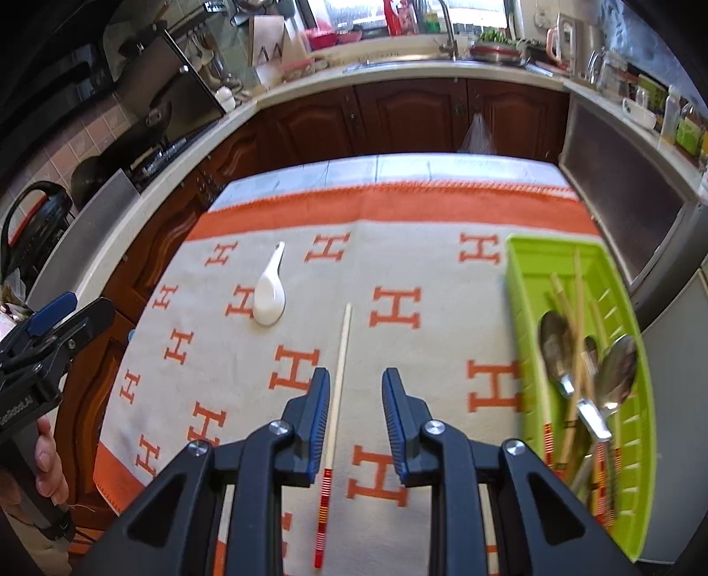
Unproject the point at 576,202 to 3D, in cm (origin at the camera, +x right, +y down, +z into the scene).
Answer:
(32.8, -15.2, 27.8)

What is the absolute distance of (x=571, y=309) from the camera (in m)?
0.202

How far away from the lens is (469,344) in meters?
0.215

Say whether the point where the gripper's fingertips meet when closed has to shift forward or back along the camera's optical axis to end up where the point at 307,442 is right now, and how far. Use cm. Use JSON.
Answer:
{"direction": "back", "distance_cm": 5.5}

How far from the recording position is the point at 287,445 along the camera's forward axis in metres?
0.074

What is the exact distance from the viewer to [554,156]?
695 mm

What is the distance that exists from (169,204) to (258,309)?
1.492 ft

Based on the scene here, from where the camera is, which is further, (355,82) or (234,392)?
(355,82)

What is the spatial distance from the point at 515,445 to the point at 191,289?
40.0cm

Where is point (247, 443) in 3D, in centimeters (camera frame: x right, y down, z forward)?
(-3.3, 4.2, 7.0)

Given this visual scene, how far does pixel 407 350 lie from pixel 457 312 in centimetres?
5.9

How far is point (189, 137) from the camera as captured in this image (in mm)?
673

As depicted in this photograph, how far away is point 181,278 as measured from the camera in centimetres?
36.0

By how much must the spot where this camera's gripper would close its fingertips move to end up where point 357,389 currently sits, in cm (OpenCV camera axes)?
(0.1, 3.3, 8.7)

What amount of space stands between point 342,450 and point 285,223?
0.991ft

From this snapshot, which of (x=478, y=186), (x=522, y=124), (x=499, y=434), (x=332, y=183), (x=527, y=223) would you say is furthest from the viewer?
(x=522, y=124)

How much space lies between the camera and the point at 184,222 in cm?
54.6

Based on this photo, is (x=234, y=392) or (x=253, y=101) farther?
(x=253, y=101)

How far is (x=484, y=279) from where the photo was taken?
9.69 inches

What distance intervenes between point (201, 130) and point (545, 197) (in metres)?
0.970

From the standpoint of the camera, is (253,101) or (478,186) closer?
(478,186)

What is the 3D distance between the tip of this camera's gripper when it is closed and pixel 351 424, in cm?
9.2

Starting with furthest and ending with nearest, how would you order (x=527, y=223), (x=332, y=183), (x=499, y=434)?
1. (x=332, y=183)
2. (x=527, y=223)
3. (x=499, y=434)

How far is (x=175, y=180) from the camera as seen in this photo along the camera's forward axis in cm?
47.4

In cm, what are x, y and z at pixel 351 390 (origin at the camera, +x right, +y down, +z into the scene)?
(-0.3, 7.0, 21.7)

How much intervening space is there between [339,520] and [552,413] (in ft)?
0.610

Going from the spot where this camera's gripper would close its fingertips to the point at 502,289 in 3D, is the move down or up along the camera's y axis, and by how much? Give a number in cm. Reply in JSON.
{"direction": "up", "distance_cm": 5.2}
